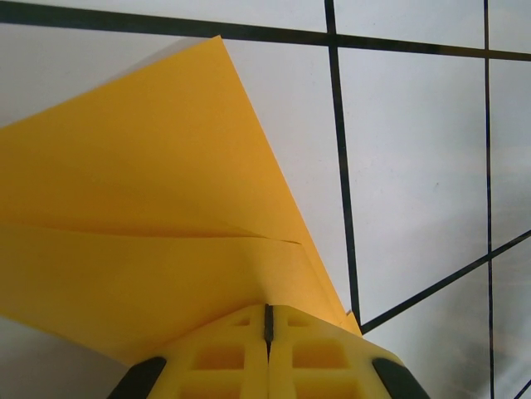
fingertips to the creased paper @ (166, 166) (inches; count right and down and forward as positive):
(-1.0, -1.8, 0.2)
